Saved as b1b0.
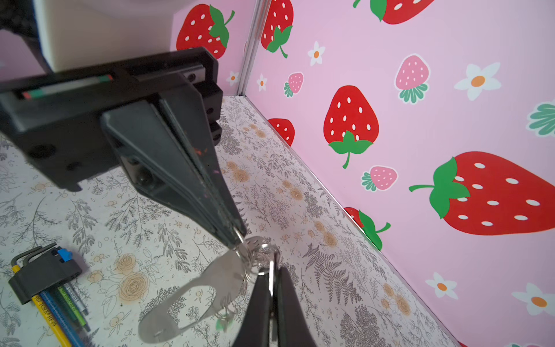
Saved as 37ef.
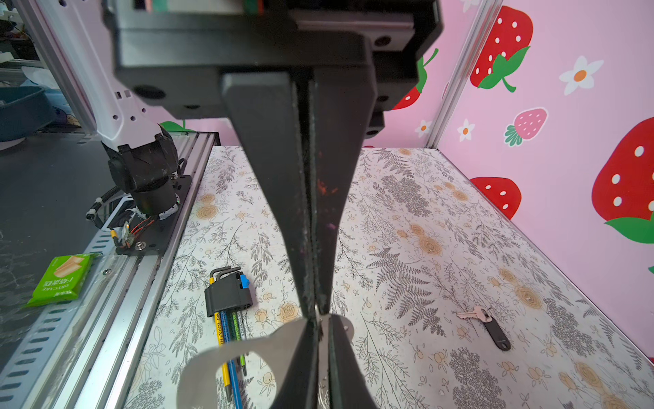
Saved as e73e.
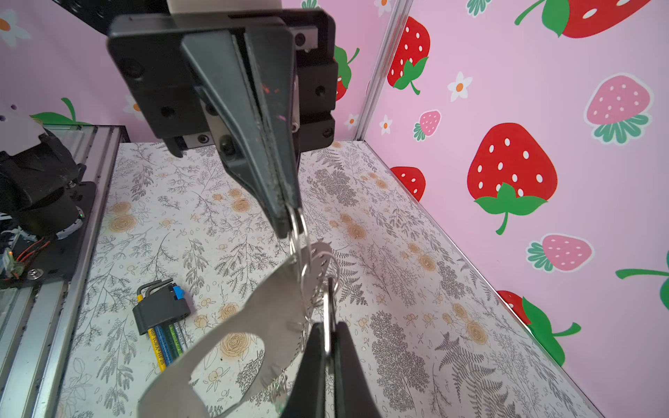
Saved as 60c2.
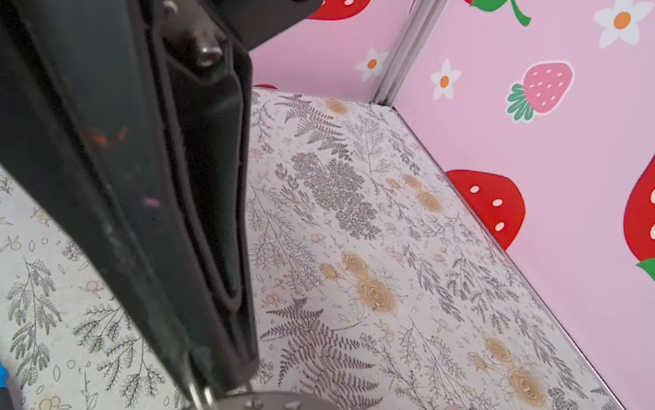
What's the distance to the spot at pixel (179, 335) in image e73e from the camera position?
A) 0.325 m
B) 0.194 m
A

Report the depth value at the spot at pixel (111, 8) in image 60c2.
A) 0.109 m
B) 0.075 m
B

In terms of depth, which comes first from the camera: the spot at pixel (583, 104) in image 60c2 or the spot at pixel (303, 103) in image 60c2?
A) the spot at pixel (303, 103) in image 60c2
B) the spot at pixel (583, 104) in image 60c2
B

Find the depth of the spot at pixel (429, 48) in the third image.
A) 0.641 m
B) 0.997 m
A

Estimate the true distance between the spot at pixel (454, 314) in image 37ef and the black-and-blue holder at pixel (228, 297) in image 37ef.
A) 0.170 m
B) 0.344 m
B

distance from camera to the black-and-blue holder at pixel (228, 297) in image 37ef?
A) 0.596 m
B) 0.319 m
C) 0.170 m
B

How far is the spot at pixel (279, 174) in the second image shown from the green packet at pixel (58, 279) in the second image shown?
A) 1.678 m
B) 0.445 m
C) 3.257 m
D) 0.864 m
B

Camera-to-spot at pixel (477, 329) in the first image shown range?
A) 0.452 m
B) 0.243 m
A

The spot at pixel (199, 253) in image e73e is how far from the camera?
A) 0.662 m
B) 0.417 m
B

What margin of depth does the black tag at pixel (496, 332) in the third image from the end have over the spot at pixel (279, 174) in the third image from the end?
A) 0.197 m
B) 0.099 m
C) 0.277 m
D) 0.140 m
C

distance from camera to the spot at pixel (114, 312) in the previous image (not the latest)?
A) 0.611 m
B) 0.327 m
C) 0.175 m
B

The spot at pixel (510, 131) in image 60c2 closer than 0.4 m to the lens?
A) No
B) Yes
A

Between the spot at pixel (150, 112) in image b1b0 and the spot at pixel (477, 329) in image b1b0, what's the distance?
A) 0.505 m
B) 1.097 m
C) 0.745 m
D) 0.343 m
C

